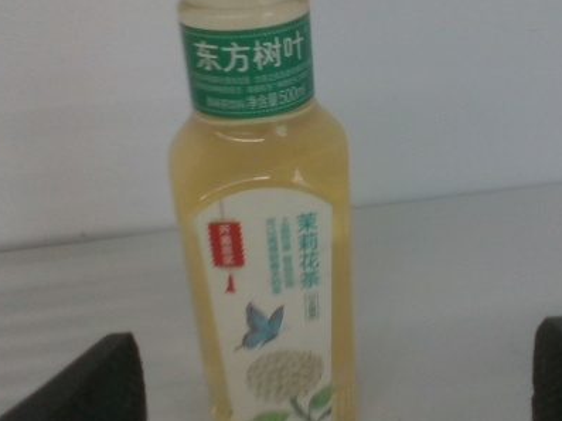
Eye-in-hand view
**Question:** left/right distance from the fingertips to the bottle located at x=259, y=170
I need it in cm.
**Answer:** left by 2.3 cm

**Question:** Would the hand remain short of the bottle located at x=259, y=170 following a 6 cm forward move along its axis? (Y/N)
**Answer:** Y

